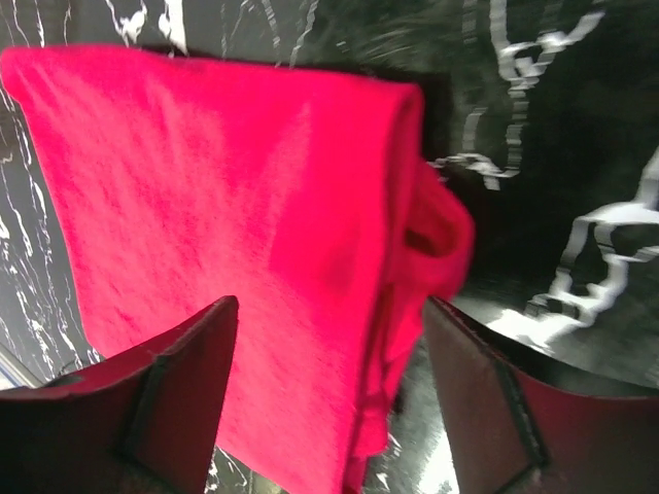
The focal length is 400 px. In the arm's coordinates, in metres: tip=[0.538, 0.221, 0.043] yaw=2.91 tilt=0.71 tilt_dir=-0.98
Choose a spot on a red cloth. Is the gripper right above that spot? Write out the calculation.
Red cloth: at (207, 179)
Where the gripper would land: (334, 299)
Gap right in the picture ≈ -0.065 m
Gap up in the picture ≈ 0.037 m
Picture right, in the arm's axes = (cos(yaw), sin(yaw)) = (cos(2.91), sin(2.91)) = (-0.973, 0.230)
Picture up, in the arm's axes = (-sin(yaw), cos(yaw)) = (-0.230, -0.973)
Move = gap right × picture right + gap up × picture up = -0.065 × (-0.973, 0.230) + 0.037 × (-0.230, -0.973) = (0.055, -0.051) m
Goal = tip + move = (0.538, 0.221) + (0.055, -0.051) = (0.593, 0.170) m
Length of the move = √(0.055² + (-0.051)²) = 0.075 m
Lined up (within 0.02 m)? 0.075 ≥ 0.02, so no
